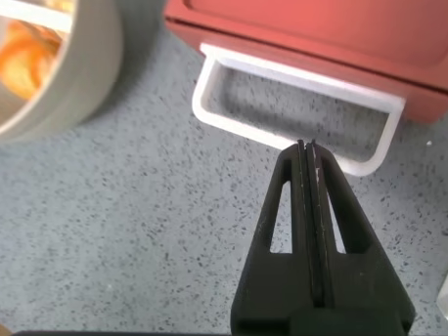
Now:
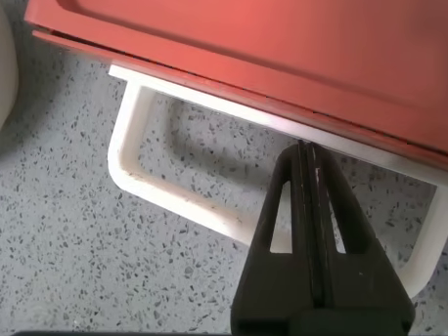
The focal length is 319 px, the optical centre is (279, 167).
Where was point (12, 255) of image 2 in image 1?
[104, 183]
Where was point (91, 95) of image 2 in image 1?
[168, 71]
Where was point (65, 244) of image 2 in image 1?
[144, 173]
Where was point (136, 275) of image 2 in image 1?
[196, 192]
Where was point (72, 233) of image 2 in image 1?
[150, 166]
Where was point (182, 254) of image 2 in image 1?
[229, 175]
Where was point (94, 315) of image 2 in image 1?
[164, 222]
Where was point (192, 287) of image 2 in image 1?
[235, 197]
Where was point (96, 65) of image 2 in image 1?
[173, 52]
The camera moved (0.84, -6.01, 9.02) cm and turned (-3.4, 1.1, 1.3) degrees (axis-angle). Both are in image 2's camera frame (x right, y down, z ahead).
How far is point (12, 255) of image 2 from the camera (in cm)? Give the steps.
Match in image 1: (104, 183)
Lens distortion: small
With the camera's turn undone = (104, 183) rotated by (3.4, -1.1, -1.3) degrees = (96, 168)
Parallax in y = 168 - 255 = -87 px
Pixels from centre = 168 - 167 = 1 px
Depth = (focal length · move down - pixels from centre · move ahead) / parallax = (319 · (-6.01) - 1 · 9.02) / (-87) = (-1917.19 - 9.02) / (-87) = -1926.21 / (-87) = 22.1 cm
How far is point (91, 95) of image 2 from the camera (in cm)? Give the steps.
Match in image 1: (168, 71)
Lens distortion: small
With the camera's turn undone = (168, 71) rotated by (3.4, -1.1, -1.3) degrees = (156, 52)
Parallax in x = 156 - 91 = 65 px
Pixels from centre = 156 - 279 = -123 px
Depth = (focal length · move right - pixels from centre · move ahead) / parallax = (319 · 0.84 - (-123) · 9.02) / 65 = (267.96 - (-1109.46)) / 65 = 1377.42 / 65 = 21.2 cm
